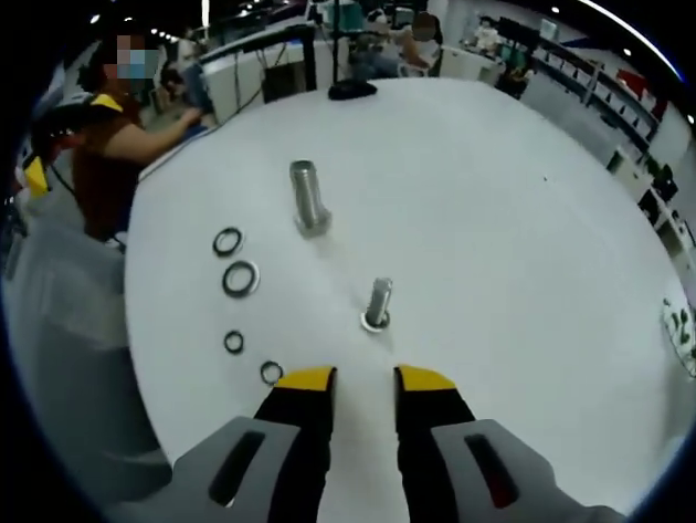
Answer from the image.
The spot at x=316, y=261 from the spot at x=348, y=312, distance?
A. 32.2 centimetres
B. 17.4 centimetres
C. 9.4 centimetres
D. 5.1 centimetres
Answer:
D.
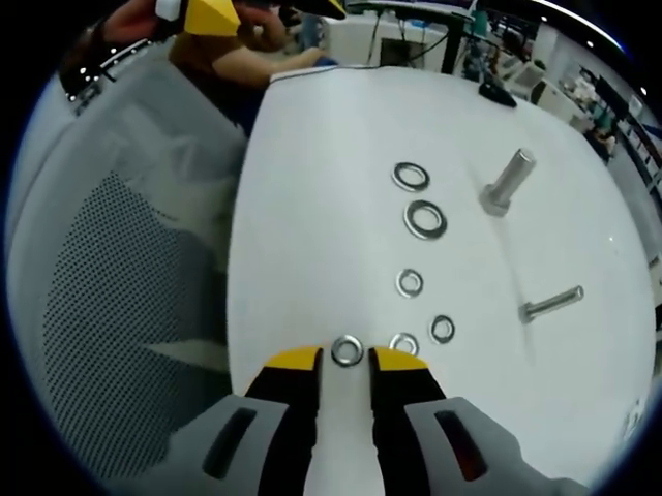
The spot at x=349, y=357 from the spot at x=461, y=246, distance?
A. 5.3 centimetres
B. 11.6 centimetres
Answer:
B.
